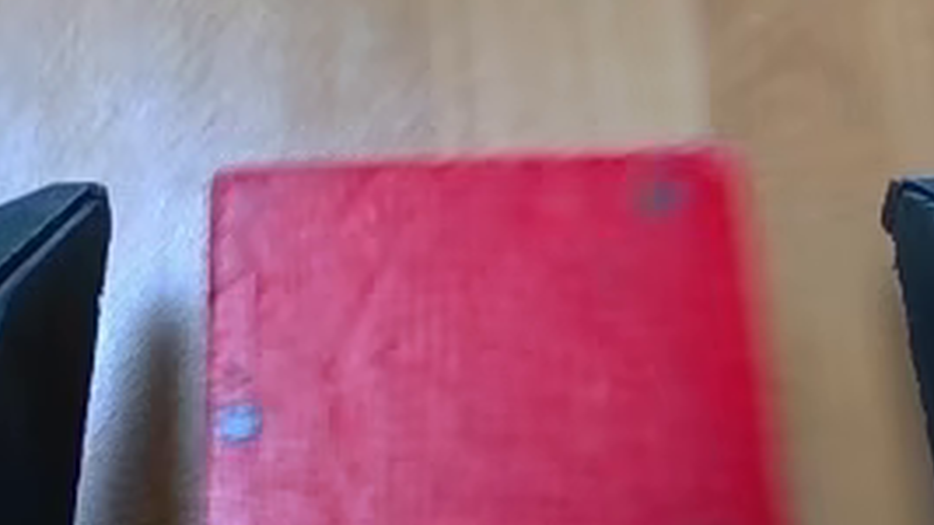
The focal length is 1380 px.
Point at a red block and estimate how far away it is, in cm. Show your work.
Location: (501, 512)
Opposite edges: (210, 454), (776, 432)
Apparent span = sqrt((776 - 210)**2 + (454 - 432)**2) = 566 px
Physical span ~ 4.0 cm
Distance from the camera = focal length * physical span / apparent span = 1380 * 4.0 / 566 = 9.8 cm
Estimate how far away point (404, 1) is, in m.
0.153
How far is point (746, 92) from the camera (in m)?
0.148
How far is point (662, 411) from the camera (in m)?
0.099
